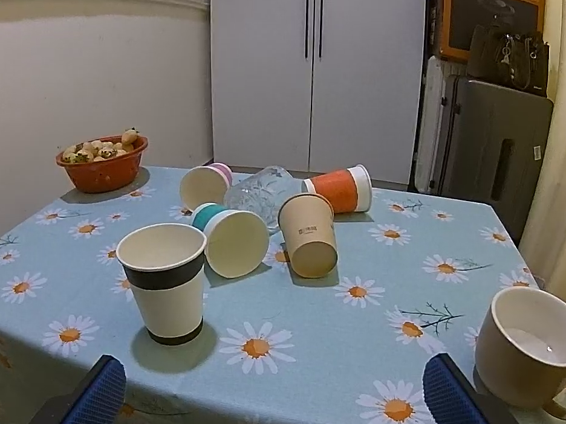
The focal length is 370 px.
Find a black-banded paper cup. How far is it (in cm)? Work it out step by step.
Position in the image: (153, 244)
Opposite edges: (161, 223), (161, 343)
Size in the image = 343 - 223 = 120 px
Actual size ≈ 10.7 cm
Distance = focal length * actual size / size in the image = 370 * 10.7 / 120 = 33.0 cm
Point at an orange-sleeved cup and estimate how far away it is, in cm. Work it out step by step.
Position in the image: (348, 189)
Opposite edges: (334, 172), (345, 212)
Size in the image = sqrt((345 - 334)^2 + (212 - 172)^2) = 41 px
Actual size ≈ 6.0 cm
Distance = focal length * actual size / size in the image = 370 * 6.0 / 41 = 54.1 cm
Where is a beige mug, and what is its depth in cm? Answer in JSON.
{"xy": [533, 342], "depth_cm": 27.4}
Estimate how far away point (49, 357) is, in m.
0.30
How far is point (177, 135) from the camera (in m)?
1.56
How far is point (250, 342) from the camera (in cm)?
32.7
